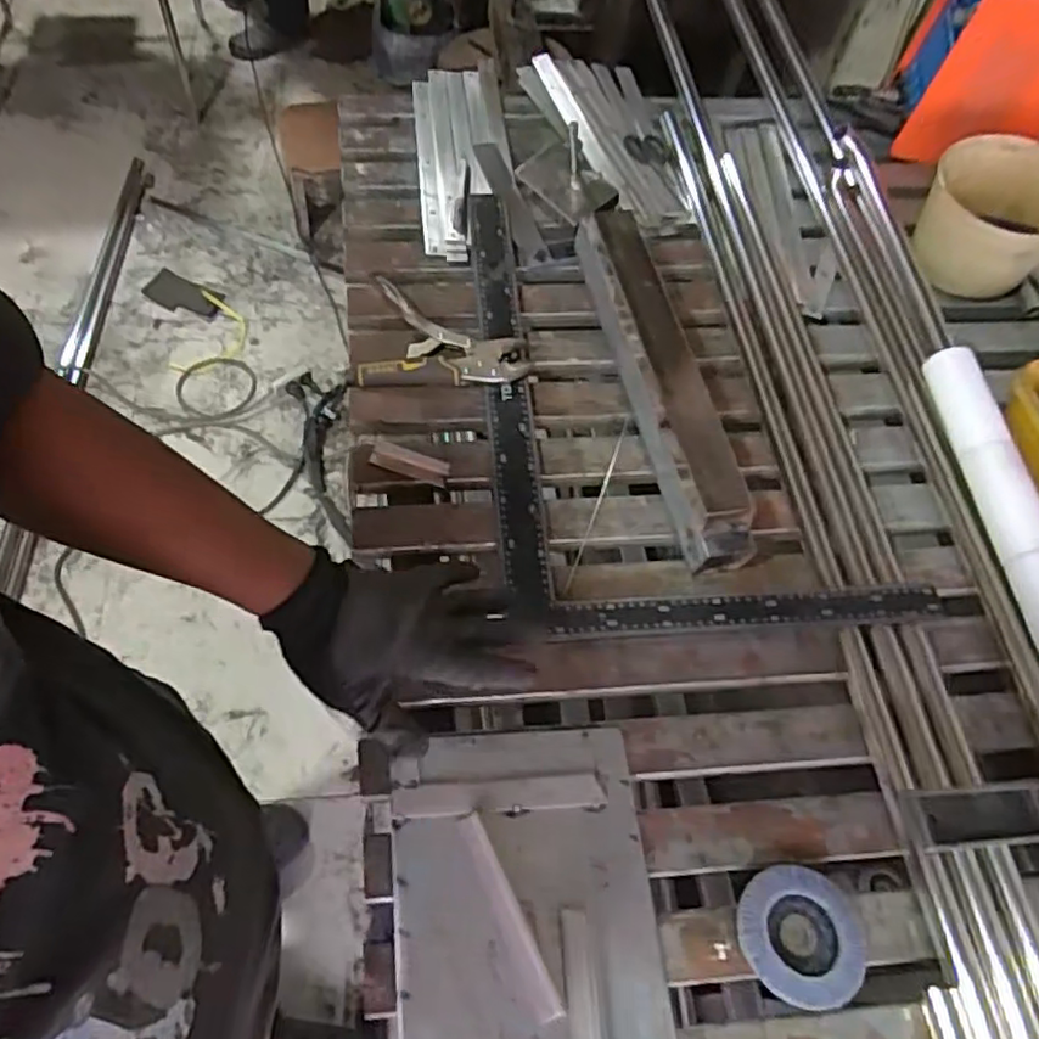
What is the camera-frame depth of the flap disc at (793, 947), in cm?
61.1
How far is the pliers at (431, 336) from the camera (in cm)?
89.4
